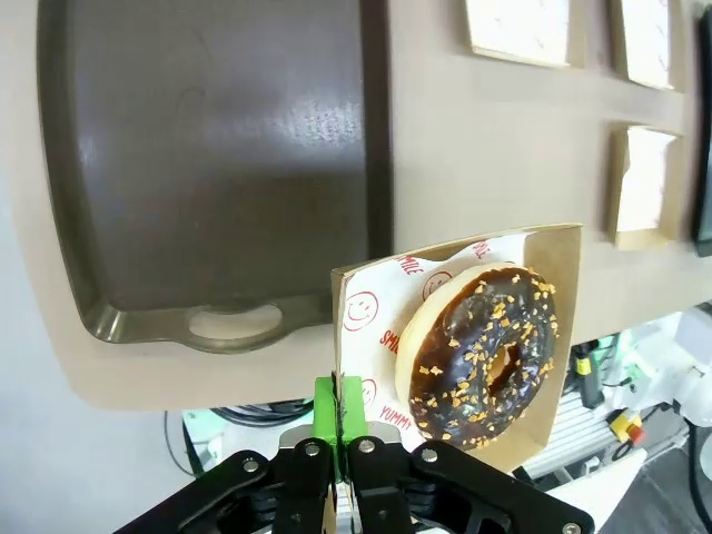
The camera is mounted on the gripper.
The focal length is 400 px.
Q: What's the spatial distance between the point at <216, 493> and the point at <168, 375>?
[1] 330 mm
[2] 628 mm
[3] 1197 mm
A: [1] 330 mm
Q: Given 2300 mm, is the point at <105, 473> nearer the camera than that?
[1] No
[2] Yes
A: [2] Yes
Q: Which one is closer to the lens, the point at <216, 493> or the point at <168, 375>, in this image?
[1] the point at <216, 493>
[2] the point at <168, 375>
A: [1] the point at <216, 493>
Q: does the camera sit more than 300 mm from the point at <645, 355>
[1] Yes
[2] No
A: [1] Yes
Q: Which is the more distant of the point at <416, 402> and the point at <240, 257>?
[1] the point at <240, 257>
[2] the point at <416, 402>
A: [1] the point at <240, 257>
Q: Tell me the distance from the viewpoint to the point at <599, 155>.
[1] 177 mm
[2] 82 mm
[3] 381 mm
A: [3] 381 mm
